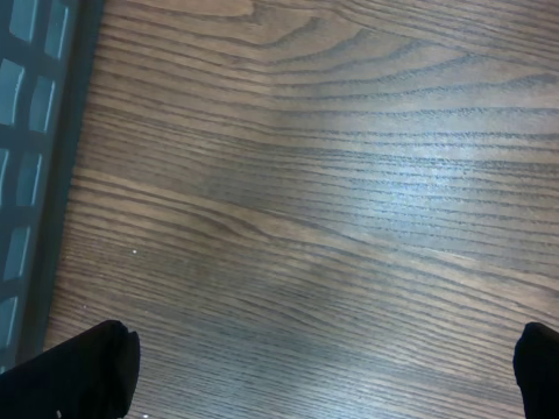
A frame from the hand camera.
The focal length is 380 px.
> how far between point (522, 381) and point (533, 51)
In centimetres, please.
20.8
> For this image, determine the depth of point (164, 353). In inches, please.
9.6
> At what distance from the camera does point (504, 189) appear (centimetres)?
21.7
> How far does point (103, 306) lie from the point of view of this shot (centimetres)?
24.8
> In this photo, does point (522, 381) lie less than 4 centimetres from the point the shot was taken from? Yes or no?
no
